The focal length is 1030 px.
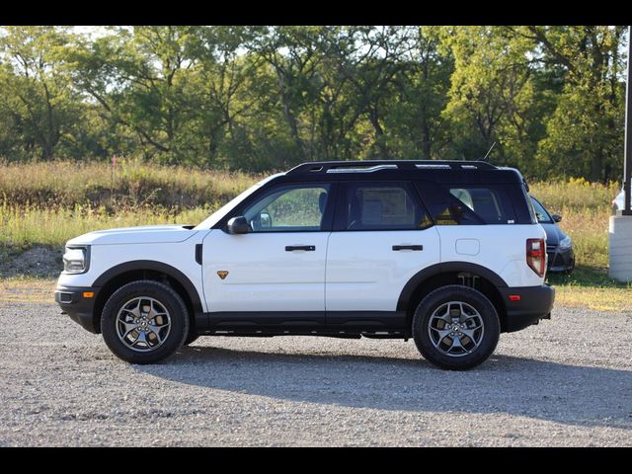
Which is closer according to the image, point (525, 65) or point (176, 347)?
point (176, 347)

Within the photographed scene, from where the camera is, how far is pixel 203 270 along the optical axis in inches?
393

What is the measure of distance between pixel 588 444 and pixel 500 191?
3634 millimetres

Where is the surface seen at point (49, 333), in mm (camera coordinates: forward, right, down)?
(12211, -3160, 1143)

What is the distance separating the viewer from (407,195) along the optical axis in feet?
32.9

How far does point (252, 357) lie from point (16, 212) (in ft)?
54.0

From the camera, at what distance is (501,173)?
1002 centimetres

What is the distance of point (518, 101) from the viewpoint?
5303cm

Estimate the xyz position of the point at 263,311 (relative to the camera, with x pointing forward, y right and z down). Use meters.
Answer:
(9.91, -0.51, 0.72)

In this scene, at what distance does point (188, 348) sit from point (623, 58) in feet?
124

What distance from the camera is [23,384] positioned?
8852mm

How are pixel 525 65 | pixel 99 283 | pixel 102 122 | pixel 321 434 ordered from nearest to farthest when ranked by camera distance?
pixel 321 434 < pixel 99 283 < pixel 525 65 < pixel 102 122

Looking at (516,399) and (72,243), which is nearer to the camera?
(516,399)

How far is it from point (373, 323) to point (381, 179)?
141 cm

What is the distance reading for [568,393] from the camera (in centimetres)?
877

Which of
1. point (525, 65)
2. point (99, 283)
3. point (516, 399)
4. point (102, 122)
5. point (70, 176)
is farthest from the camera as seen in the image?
point (102, 122)

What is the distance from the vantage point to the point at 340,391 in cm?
873

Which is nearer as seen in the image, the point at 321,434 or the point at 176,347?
the point at 321,434

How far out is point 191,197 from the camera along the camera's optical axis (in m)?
30.6

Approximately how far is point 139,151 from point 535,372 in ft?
169

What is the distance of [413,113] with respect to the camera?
56.3 m

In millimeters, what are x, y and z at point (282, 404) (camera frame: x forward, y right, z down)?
(8156, -262, 1327)

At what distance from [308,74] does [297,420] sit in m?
52.8
